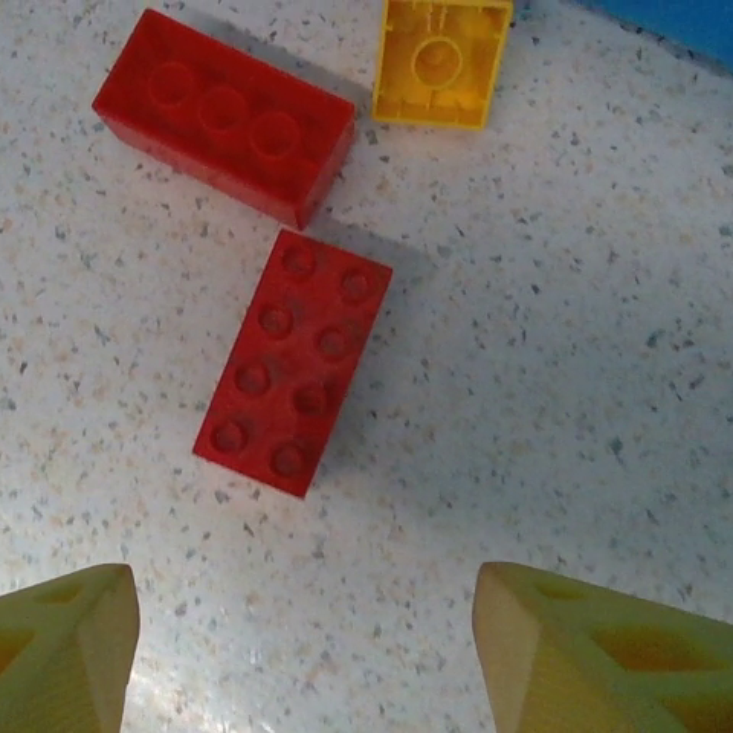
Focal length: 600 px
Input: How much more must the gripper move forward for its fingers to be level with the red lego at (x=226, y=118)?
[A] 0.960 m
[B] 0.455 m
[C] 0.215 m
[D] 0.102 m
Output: [D]
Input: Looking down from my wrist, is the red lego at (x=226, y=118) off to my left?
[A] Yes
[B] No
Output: [A]
